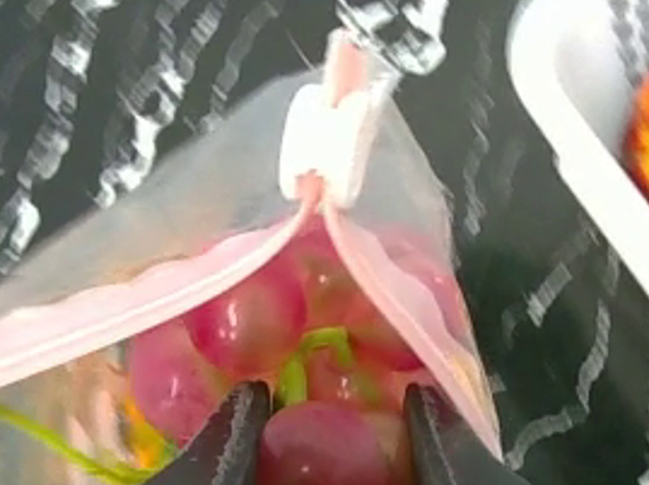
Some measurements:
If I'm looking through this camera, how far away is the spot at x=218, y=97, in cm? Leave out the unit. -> 50
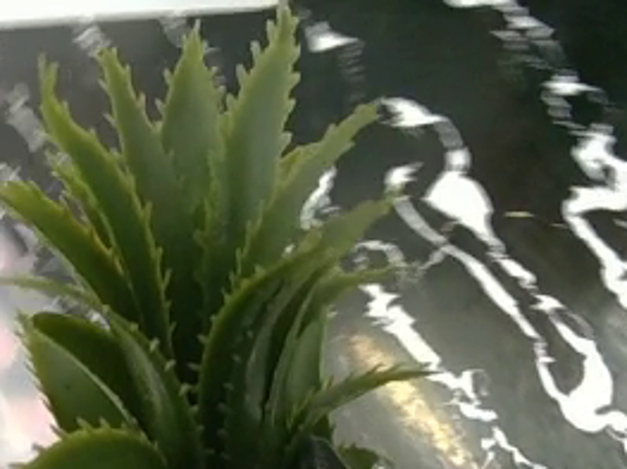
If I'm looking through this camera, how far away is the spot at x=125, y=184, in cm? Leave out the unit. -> 12
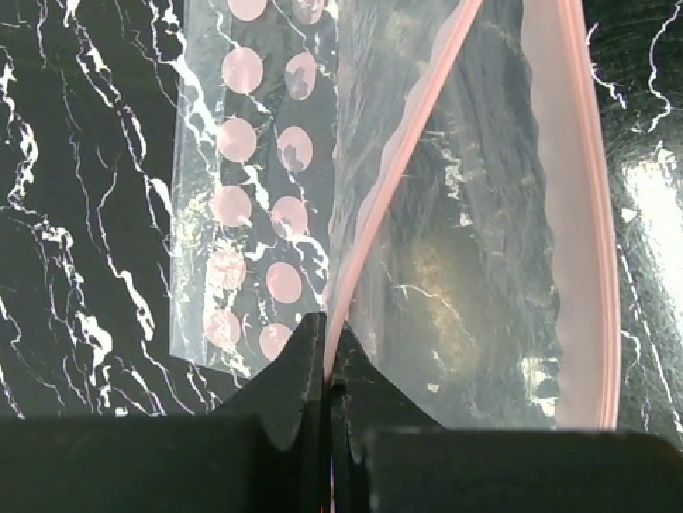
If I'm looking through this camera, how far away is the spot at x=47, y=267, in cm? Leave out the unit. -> 42
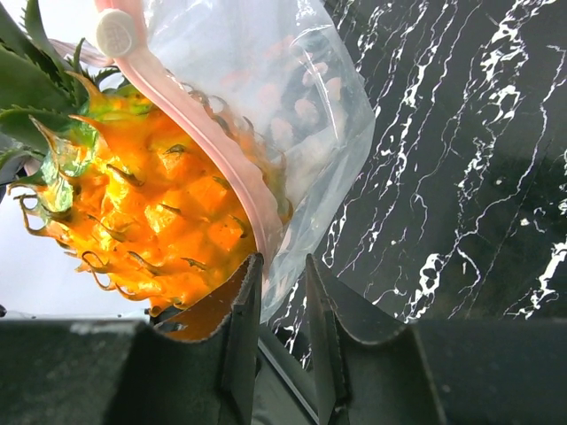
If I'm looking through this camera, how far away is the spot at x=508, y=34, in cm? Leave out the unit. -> 38
